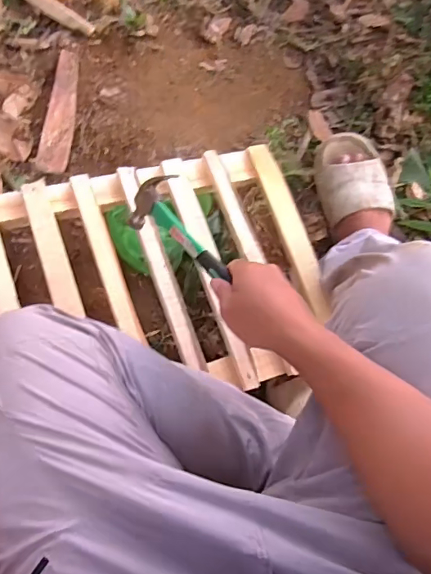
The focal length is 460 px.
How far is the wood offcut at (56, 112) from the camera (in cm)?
91.2
